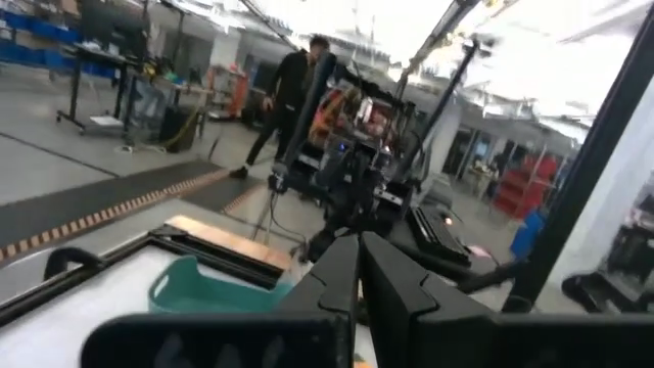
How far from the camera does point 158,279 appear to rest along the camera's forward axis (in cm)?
48.1

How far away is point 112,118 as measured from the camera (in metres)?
4.21

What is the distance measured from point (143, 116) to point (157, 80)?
484mm

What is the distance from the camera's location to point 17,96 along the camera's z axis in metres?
4.25

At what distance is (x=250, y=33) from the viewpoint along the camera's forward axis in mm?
4806

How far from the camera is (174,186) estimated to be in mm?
3234

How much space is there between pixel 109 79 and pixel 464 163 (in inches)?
189.77

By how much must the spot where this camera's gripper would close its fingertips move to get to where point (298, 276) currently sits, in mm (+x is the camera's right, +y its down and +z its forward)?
(-77, 174, 605)

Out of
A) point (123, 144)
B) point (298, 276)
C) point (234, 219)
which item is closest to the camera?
point (298, 276)

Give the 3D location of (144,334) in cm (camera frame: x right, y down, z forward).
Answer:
(-2.0, 1.6, 3.5)

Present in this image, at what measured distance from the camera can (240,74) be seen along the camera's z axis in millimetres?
4930

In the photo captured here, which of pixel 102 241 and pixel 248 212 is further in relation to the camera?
pixel 248 212

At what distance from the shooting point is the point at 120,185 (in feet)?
9.46

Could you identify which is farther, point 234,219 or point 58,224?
point 234,219

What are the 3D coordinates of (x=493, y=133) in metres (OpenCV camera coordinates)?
(2.054, -0.674, 4.147)

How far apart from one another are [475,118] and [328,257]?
4585 mm

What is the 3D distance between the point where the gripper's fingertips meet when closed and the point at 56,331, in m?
0.52

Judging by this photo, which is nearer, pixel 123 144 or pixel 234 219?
pixel 234 219

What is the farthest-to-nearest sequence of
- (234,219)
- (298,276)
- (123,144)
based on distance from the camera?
1. (123,144)
2. (234,219)
3. (298,276)

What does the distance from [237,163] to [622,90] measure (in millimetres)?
4240

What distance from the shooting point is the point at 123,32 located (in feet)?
12.35

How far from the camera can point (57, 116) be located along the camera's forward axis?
406.7 centimetres

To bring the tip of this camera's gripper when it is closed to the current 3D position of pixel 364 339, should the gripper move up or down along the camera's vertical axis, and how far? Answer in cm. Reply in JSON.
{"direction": "down", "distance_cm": 26.7}

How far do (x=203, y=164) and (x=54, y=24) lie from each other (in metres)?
2.25

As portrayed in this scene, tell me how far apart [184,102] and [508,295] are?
15.023 ft

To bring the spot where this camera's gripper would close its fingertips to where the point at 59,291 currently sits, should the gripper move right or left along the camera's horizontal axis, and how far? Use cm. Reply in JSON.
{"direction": "left", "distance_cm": 41.5}

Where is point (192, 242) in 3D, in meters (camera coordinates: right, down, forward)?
(-0.305, 0.124, 0.732)
